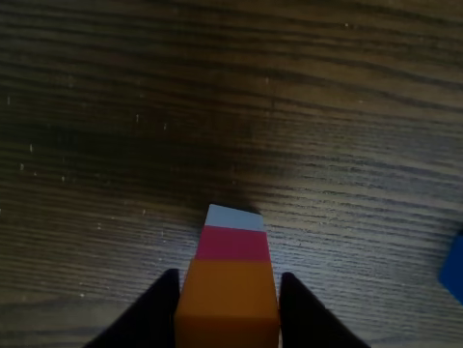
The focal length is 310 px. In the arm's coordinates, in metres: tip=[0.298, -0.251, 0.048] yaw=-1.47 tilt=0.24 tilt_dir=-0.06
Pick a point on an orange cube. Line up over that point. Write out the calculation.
Orange cube: pixel (225, 314)
Where the gripper would land: (226, 290)
Offset right in the picture ~ 0.001 m
Offset up in the picture ~ 0.006 m, after correcting for the viewing angle (in raw pixels, the point is below the landing spot)
Picture right, in the arm's axes = (cos(yaw), sin(yaw)) = (cos(-1.47), sin(-1.47)) = (0.101, -0.995)
Picture up, in the arm's axes = (-sin(yaw), cos(yaw)) = (0.995, 0.101)
Move = offset right * picture right + offset up * picture up = 0.001 * (0.101, -0.995) + 0.006 * (0.995, 0.101) = (0.006, 0.000) m
New position = tip + move = (0.298, -0.251) + (0.006, 0.000) = (0.304, -0.251) m
Length of the move = sqrt(0.006**2 + 0.000**2) = 0.006 m
Lined up before the move (within 0.02 m)? 0.006 < 0.02, so yes
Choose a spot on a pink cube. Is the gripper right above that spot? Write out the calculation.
Pink cube: pixel (232, 245)
Where the gripper would land: (226, 290)
Offset right in the picture ~ 0.002 m
Offset up in the picture ~ 0.008 m
Picture right, in the arm's axes = (cos(yaw), sin(yaw)) = (cos(-1.47), sin(-1.47)) = (0.101, -0.995)
Picture up, in the arm's axes = (-sin(yaw), cos(yaw)) = (0.995, 0.101)
Move = offset right * picture right + offset up * picture up = 0.002 * (0.101, -0.995) + 0.008 * (0.995, 0.101) = (0.008, -0.001) m
New position = tip + move = (0.298, -0.251) + (0.008, -0.001) = (0.306, -0.252) m
Length of the move = sqrt(0.008**2 + (-0.001)**2) = 0.008 m
Lined up (within 0.02 m)? 0.008 < 0.02, so yes
